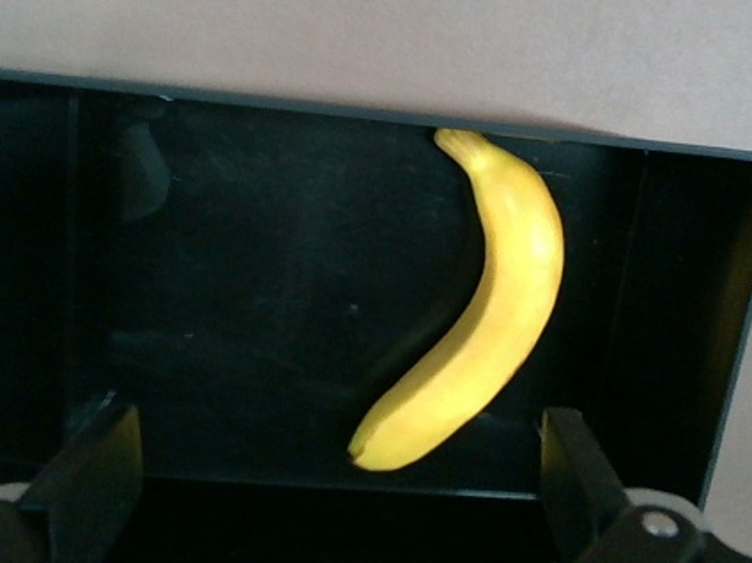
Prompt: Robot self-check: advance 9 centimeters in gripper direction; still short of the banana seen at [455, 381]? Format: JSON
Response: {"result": true}

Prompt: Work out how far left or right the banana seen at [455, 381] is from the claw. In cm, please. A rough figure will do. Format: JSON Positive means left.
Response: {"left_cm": -5}

